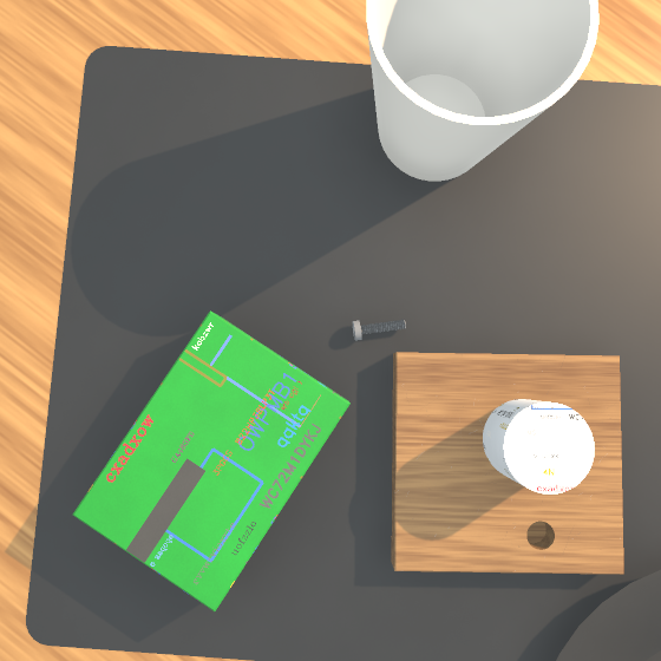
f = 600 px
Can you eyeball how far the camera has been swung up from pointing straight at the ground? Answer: About 4°
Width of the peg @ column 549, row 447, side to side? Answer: About 1.5 inches
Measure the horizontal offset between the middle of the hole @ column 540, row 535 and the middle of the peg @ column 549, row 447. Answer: About 1.7 inches
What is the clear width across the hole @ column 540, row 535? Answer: About 0.5 inches
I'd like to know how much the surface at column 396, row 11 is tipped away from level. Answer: About 83°
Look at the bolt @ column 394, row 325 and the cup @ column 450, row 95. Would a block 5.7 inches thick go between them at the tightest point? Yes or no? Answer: No
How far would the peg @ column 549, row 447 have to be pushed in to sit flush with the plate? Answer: About 1.3 inches
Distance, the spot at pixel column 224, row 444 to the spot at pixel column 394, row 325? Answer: About 3.8 inches
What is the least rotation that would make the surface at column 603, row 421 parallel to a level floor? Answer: About 0°
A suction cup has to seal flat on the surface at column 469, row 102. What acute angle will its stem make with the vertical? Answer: About 0°
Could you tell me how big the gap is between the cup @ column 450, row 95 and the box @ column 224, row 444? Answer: About 4.2 inches
